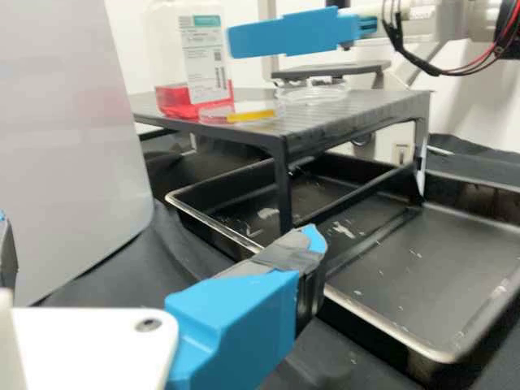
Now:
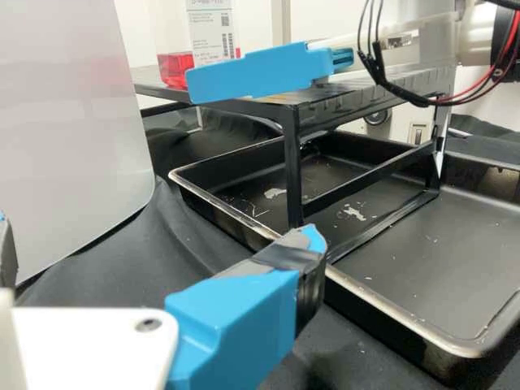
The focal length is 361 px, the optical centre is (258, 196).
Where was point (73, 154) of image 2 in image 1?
[76, 182]
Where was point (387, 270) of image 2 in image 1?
[374, 283]
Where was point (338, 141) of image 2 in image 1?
[327, 162]
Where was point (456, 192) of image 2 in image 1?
[437, 208]
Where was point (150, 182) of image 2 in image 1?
[149, 205]
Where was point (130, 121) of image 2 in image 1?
[130, 148]
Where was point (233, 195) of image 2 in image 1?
[228, 215]
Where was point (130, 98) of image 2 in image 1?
[129, 126]
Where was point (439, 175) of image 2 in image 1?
[421, 193]
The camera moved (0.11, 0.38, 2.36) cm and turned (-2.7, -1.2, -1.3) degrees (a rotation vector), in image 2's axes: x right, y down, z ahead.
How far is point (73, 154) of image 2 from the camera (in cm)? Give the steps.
Match in image 1: (76, 182)
Lens distortion: small
Corrected for the turn = (76, 182) rotated by (2.7, 1.2, 1.3) degrees = (85, 161)
Parallax in x = 85 - 73 = 12 px
Pixels from centre = 85 - 258 = -173 px
Depth = (focal length × move right - pixels from centre × move ahead) / parallax = (361 × 0.11 - (-173) × 2.36) / 12 = (39.71 - (-408.28)) / 12 = 447.99 / 12 = 37.3 cm
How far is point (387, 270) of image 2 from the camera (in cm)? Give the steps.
Match in image 1: (374, 283)
Lens distortion: small
Corrected for the turn = (374, 283) rotated by (2.7, 1.2, 1.3) degrees = (379, 268)
Parallax in x = 379 - 387 = -8 px, too small to triangulate
Depth by eye ≈ 32.7 cm
